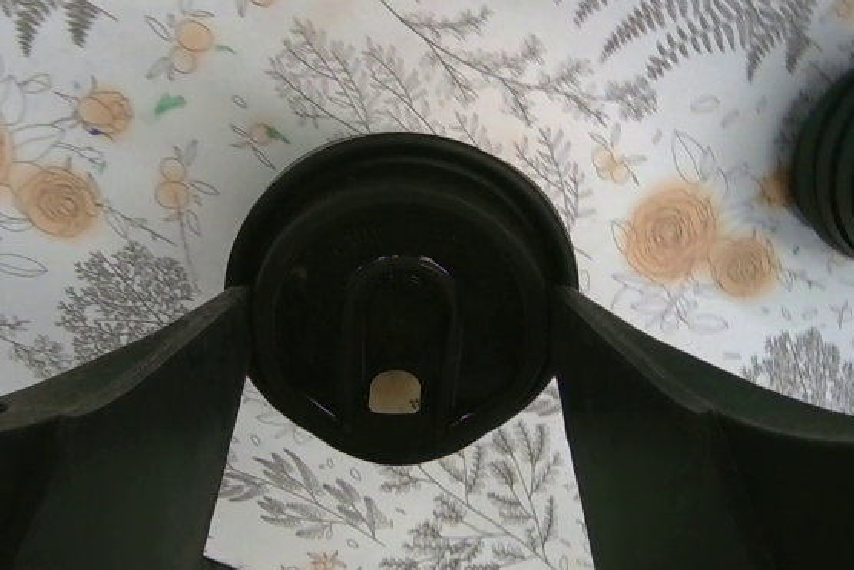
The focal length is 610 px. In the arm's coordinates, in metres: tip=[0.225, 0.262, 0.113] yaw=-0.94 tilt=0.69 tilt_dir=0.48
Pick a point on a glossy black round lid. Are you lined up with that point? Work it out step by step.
Glossy black round lid: pixel (400, 257)
Spot straight below the gripper: (400, 302)
Offset right in the image ≈ -0.001 m
Offset up in the image ≈ 0.013 m
Image right, in the arm's axes = (cos(yaw), sin(yaw)) = (cos(-0.94), sin(-0.94)) = (0.590, -0.808)
Image up, in the arm's axes = (-sin(yaw), cos(yaw)) = (0.808, 0.590)
Move = offset right × image right + offset up × image up = -0.001 × (0.590, -0.808) + 0.013 × (0.808, 0.590) = (0.010, 0.008) m
Goal = tip + move = (0.225, 0.262) + (0.010, 0.008) = (0.235, 0.270) m
Length of the move = √(0.010² + 0.008²) = 0.013 m
Lined up (within 0.02 m)? 0.013 < 0.02, so yes
